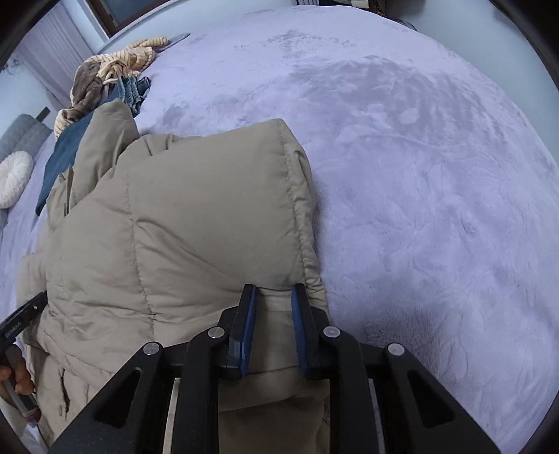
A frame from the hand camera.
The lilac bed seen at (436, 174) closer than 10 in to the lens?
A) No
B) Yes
B
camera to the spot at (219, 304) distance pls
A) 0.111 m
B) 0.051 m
A
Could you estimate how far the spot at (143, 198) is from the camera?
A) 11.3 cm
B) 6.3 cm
A
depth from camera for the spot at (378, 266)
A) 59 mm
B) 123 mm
B
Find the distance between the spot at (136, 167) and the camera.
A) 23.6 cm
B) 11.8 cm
B
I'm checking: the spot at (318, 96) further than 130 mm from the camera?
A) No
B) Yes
B
